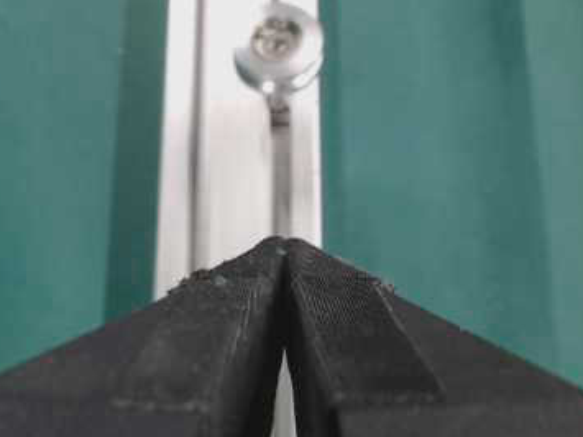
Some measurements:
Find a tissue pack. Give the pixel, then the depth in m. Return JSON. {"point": null, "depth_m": null}
